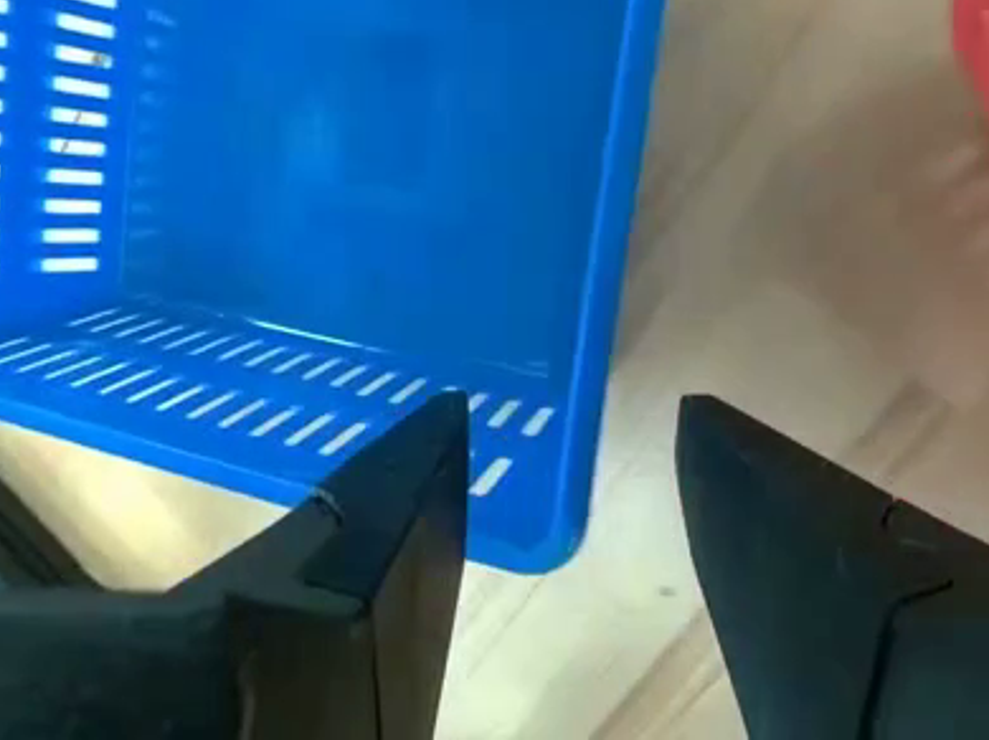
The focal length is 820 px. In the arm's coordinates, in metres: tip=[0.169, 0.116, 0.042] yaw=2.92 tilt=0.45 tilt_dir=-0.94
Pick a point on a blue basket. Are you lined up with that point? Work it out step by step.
Blue basket: pixel (257, 51)
Where the gripper would land: (673, 365)
Gap right in the picture ≈ -0.098 m
Gap up in the picture ≈ 0.072 m
Picture right, in the arm's axes = (cos(yaw), sin(yaw)) = (cos(2.92), sin(2.92)) = (-0.976, 0.220)
Picture up, in the arm's axes = (-sin(yaw), cos(yaw)) = (-0.220, -0.976)
Move = gap right × picture right + gap up × picture up = -0.098 × (-0.976, 0.220) + 0.072 × (-0.220, -0.976) = (0.080, -0.092) m
New position = tip + move = (0.169, 0.116) + (0.080, -0.092) = (0.249, 0.024) m
Distance to move = √(0.080² + (-0.092)²) = 0.122 m
Lined up (within 0.02 m)? 0.122 ≥ 0.02, so no
